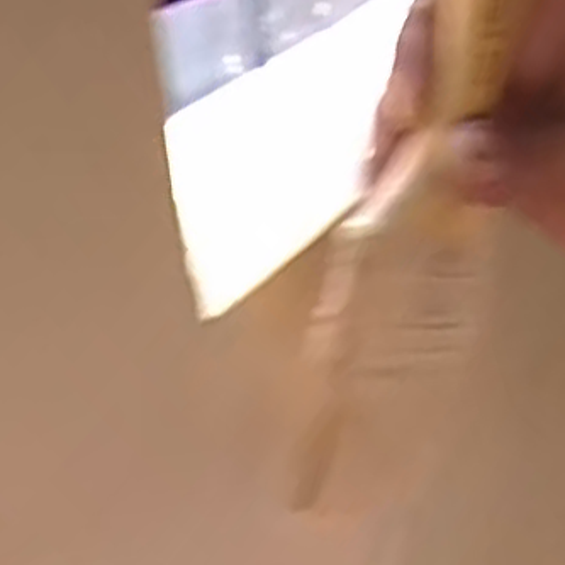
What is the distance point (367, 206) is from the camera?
11.98 inches

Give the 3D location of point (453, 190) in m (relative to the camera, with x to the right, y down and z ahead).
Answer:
(0.047, -0.025, 0.304)

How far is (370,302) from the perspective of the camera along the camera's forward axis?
0.979ft

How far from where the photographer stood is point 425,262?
1.017 feet

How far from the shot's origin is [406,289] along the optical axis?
307 mm

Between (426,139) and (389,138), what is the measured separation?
0.019 metres

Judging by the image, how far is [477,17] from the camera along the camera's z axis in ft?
1.000

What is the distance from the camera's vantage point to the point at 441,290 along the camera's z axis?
319mm

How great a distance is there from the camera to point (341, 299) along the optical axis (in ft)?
0.986

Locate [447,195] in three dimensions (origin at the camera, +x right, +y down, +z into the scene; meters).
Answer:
(0.045, -0.024, 0.304)

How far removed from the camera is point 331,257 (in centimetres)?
30.0

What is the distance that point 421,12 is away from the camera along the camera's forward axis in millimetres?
311

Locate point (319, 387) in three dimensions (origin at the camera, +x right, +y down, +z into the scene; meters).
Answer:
(0.010, 0.029, 0.304)
